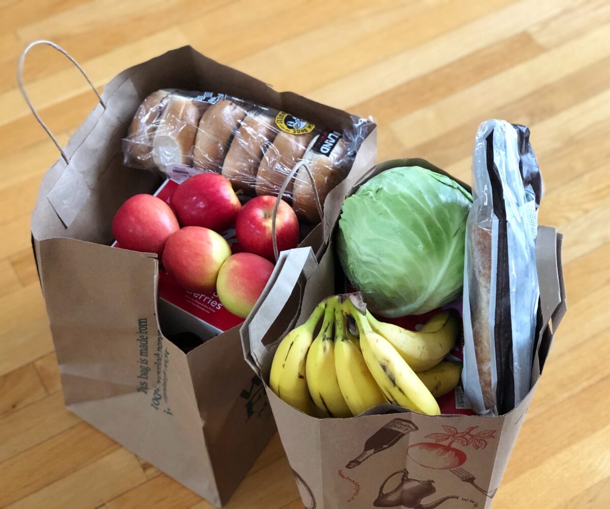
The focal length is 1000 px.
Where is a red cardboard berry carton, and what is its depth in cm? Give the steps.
Pixel: (190, 303)
Opposite edges: (165, 179), (201, 341)
Size in the image = sqrt((201 - 165)**2 + (341 - 179)**2) = 166 px
Physical size ~ 18.1 cm
Depth = focal length * physical size / size in the image = 1000 * 18.1 / 166 = 109.0 cm
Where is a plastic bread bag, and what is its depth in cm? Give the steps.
Pixel: (500, 270)
Opposite edges: (496, 414), (506, 122)
Size in the image = sqrt((506 - 496)**2 + (414 - 122)**2) = 292 px
Physical size ~ 27.7 cm
Depth = focal length * physical size / size in the image = 1000 * 27.7 / 292 = 94.9 cm
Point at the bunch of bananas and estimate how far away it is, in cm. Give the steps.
Pixel: (363, 360)
Opposite edges: (271, 364), (460, 364)
Size in the image = 460 - 271 = 189 px
Physical size ~ 18.0 cm
Depth = focal length * physical size / size in the image = 1000 * 18.0 / 189 = 95.2 cm
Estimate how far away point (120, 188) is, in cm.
122.6
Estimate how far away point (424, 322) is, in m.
1.058
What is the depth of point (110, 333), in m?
1.102
